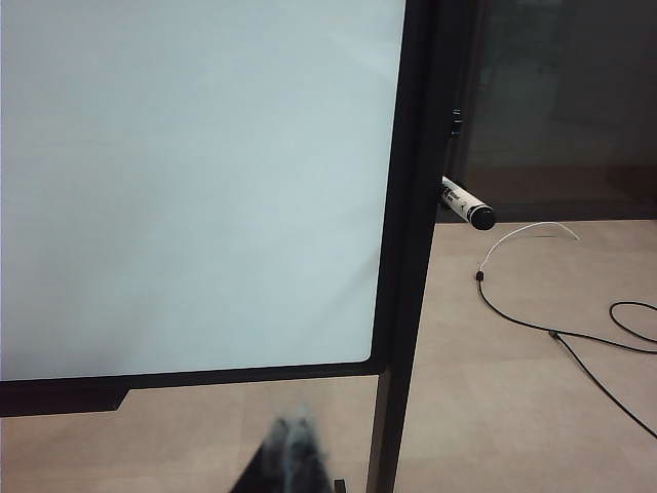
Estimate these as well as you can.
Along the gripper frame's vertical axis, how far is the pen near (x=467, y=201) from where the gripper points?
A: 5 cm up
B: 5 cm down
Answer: B
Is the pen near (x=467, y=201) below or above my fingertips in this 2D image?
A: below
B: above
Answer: B
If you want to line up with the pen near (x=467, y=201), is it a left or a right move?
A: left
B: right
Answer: B
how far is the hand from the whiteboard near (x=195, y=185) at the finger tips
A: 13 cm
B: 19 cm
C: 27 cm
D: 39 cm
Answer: C
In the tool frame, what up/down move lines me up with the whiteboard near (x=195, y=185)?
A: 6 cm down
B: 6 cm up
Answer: A
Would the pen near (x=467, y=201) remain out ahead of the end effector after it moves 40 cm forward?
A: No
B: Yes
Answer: A
